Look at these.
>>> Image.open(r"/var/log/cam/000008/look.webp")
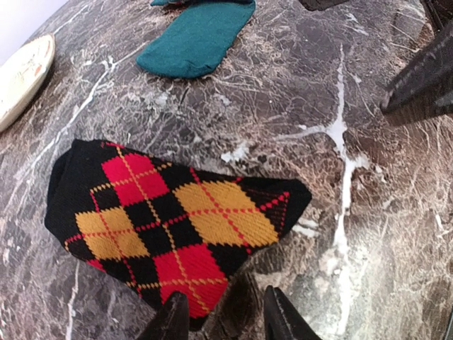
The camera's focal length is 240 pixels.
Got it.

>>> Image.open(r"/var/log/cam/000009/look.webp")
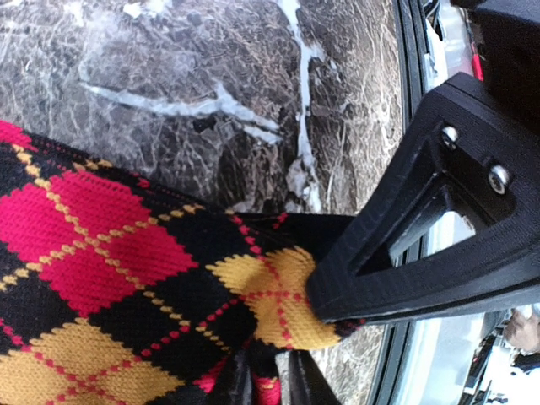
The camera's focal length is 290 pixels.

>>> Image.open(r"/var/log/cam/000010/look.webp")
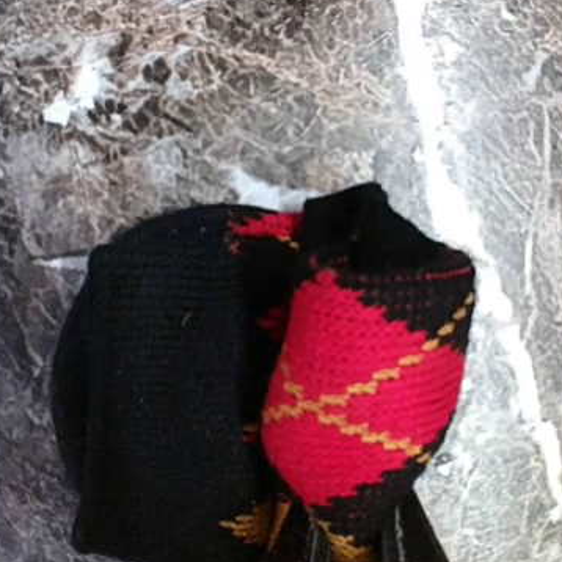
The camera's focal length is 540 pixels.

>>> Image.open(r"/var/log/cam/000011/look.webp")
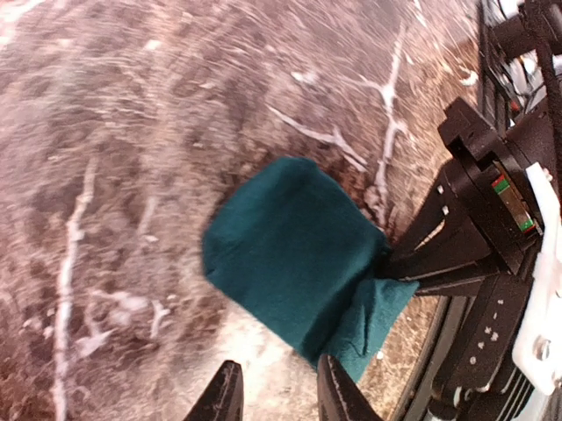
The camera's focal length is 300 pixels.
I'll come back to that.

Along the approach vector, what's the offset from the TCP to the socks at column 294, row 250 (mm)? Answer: 69 millimetres
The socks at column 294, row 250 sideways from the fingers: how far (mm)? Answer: right 8 millimetres
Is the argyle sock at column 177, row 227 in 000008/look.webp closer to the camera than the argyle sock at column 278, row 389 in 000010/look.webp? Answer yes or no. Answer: no
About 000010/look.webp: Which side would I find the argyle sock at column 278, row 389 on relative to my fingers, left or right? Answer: left
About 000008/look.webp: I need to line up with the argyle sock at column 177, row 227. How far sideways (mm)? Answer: left 24 millimetres
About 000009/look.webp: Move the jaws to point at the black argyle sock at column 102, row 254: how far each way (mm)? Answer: left 41 millimetres and up 48 millimetres
